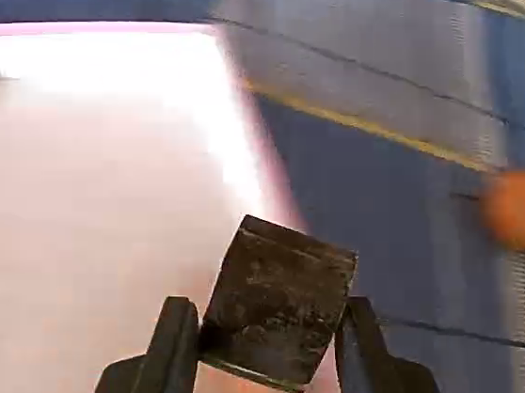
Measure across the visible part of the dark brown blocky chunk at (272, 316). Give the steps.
Actual size ≈ 3.2 cm
Endpoints: (250, 381), (301, 233)
Apparent size = √((301 − 250)² + (381 − 233)²) = 157 px
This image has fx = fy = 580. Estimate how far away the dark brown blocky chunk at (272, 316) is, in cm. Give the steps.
Distance = focal length × actual size ÷ apparent size = 580 × 3.2 ÷ 157 = 11.8 cm
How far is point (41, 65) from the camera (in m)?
0.251
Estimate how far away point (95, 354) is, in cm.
18.4
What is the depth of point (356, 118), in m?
0.304
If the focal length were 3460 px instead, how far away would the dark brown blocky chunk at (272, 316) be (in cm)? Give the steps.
Distance = focal length × actual size ÷ apparent size = 3460 × 3.2 ÷ 157 = 70.5 cm
